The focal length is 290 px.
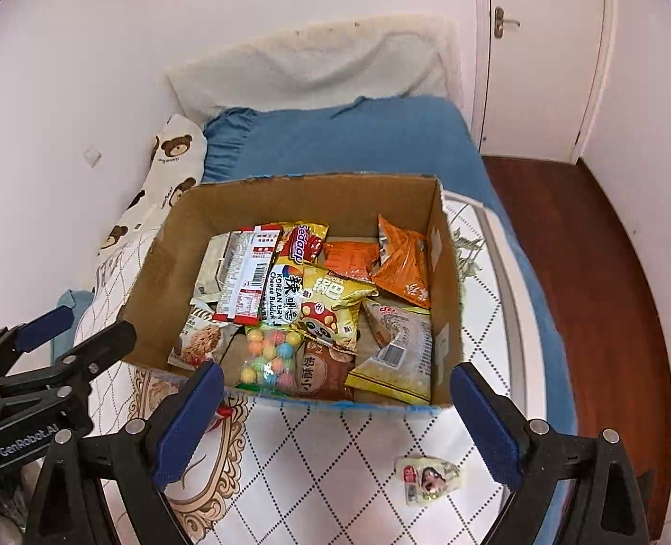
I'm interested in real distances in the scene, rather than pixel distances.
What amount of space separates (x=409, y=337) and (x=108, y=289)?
0.570 metres

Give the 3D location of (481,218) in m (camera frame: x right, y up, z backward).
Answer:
(0.235, 0.088, -0.432)

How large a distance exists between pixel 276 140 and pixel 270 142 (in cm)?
3.2

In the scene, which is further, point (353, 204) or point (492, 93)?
point (492, 93)

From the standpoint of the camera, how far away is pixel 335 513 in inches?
9.11

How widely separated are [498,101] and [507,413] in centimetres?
188.2

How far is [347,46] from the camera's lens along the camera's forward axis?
3.716 feet

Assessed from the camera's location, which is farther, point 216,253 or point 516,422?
point 216,253

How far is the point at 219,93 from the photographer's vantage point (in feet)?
4.505

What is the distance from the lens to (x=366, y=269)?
1.129 ft

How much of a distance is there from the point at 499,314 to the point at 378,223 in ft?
0.622

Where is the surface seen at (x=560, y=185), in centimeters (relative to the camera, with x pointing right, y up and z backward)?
(144.5, 58.0, -144.2)

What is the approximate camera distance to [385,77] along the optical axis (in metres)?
1.243

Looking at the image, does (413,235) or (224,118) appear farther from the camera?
(224,118)

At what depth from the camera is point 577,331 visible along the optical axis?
3.223 ft

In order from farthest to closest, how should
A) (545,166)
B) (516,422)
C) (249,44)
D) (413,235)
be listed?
(545,166) > (249,44) > (413,235) > (516,422)

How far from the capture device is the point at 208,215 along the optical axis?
0.404 m

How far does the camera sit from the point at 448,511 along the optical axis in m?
0.214

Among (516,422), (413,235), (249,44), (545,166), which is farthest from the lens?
(545,166)

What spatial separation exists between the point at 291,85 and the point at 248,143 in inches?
16.26

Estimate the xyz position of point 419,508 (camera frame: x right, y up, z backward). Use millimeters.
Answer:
(86, -240, -222)

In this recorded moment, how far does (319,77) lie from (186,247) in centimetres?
133.9

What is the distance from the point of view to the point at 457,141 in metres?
1.045
